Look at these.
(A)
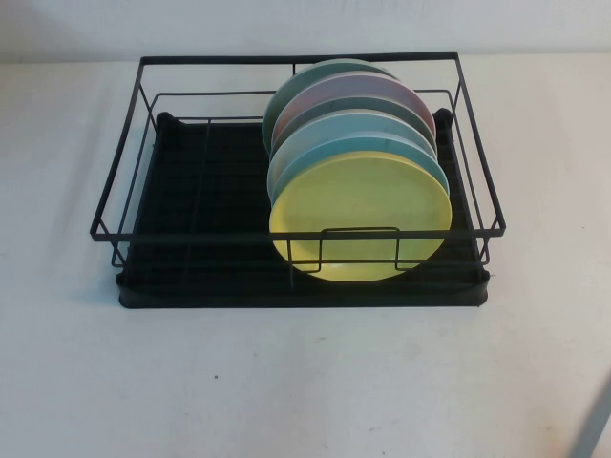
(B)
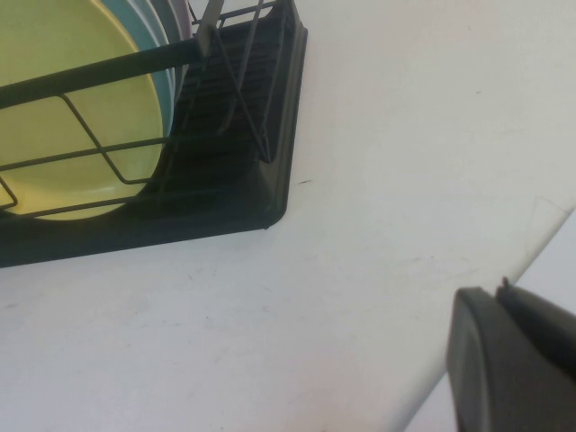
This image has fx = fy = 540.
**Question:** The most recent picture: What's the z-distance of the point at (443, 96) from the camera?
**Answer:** 401 millimeters

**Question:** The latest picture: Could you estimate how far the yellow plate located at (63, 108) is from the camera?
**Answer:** 367 millimeters

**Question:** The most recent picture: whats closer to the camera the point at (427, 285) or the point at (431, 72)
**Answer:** The point at (427, 285)

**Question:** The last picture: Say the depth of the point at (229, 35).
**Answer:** 541 millimeters

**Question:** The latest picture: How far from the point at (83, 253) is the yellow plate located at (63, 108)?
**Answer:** 100 millimeters

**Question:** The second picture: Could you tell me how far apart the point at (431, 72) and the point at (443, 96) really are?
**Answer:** 34 millimeters

